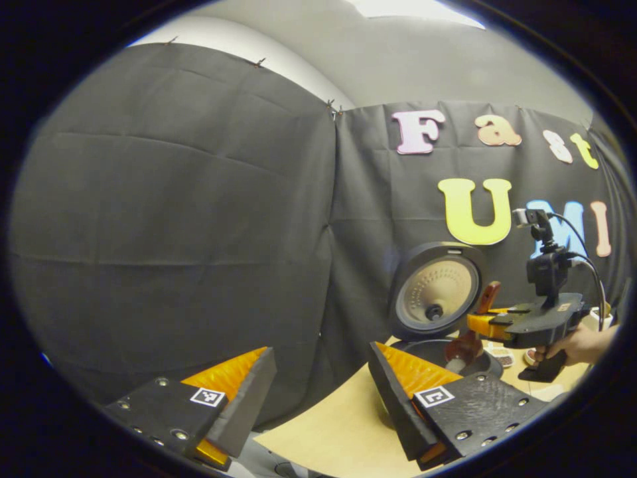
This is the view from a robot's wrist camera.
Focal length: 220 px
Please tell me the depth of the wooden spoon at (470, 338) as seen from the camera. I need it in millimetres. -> 276 millimetres
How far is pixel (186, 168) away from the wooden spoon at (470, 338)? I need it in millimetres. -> 864 millimetres
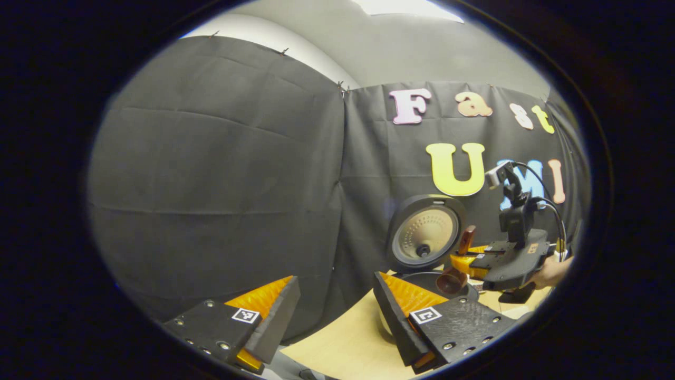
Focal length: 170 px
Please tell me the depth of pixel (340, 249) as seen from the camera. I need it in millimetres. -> 1025 millimetres
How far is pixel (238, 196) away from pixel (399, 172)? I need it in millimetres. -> 834 millimetres
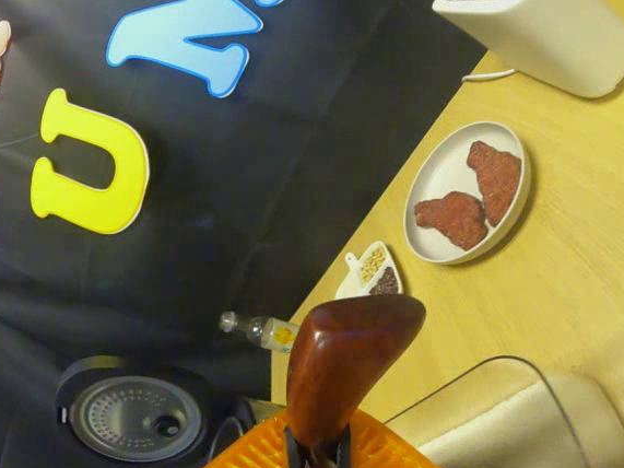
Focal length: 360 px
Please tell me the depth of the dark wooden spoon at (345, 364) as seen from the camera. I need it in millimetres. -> 78 millimetres
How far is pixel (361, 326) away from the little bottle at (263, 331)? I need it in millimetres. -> 563 millimetres
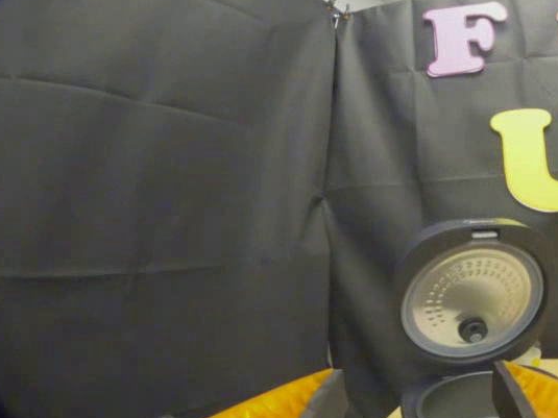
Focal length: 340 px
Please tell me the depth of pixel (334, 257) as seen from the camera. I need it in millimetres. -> 1047 millimetres
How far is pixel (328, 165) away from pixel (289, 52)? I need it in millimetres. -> 466 millimetres
